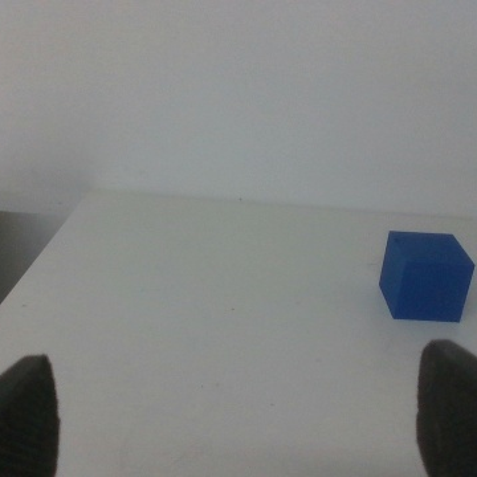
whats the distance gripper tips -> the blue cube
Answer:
About 35 centimetres
